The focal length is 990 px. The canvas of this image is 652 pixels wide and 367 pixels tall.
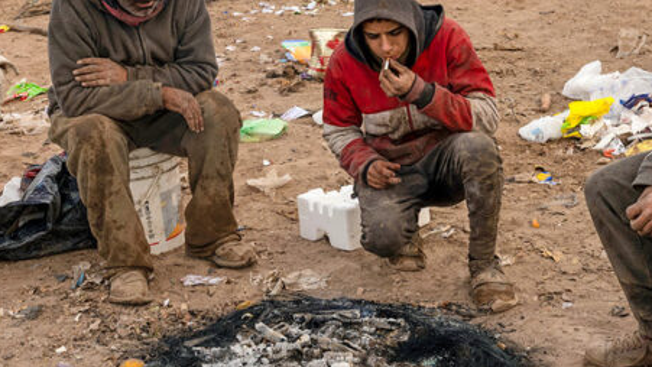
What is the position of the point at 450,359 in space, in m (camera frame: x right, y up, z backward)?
(0.46, -0.65, -3.67)

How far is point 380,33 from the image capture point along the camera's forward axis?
3941mm

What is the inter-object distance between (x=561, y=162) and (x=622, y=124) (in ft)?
1.55

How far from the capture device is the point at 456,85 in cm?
415

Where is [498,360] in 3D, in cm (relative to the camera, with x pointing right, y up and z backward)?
(64, -65, -365)

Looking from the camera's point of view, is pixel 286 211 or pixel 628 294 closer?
pixel 628 294

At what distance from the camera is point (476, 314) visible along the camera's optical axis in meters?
4.12

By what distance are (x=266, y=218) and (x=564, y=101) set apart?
2.45 metres

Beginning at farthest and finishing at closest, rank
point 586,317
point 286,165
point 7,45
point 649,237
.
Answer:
point 7,45
point 286,165
point 586,317
point 649,237

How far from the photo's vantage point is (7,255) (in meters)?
4.93

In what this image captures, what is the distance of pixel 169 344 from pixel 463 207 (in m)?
1.96

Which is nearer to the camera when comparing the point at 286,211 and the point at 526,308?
the point at 526,308

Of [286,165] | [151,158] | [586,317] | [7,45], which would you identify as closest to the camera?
[586,317]

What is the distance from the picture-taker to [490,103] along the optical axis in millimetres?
4189

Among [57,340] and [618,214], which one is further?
[57,340]

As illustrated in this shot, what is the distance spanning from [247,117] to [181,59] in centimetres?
204

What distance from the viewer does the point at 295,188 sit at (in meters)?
5.73

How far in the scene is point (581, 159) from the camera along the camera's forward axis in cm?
579

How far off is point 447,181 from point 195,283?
4.27ft

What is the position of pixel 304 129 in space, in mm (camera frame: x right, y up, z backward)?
(-144, 361, -6556)

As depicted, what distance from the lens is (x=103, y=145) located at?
14.5ft

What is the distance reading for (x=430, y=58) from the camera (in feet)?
13.4

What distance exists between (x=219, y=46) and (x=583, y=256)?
4501 mm
